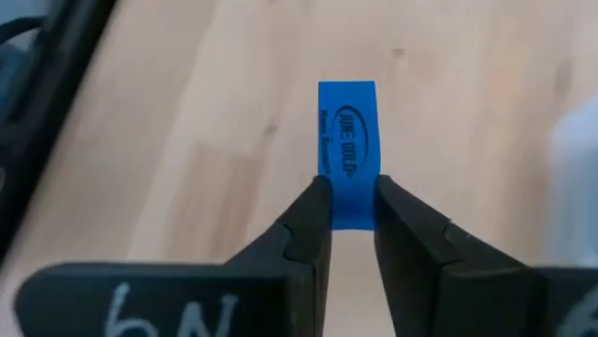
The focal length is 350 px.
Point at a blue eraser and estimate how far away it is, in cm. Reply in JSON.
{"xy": [346, 141], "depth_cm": 10.9}
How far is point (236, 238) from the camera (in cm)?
15.3
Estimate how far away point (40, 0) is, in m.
0.168
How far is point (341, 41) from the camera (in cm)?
17.9
